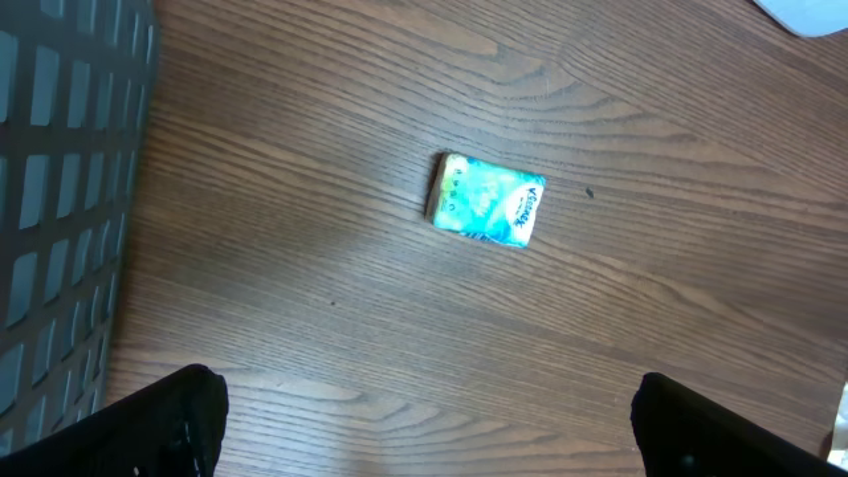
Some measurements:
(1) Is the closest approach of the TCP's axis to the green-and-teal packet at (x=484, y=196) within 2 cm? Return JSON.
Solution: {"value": false}
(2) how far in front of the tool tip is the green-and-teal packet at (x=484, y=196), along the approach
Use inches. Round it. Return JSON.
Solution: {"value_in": 8}
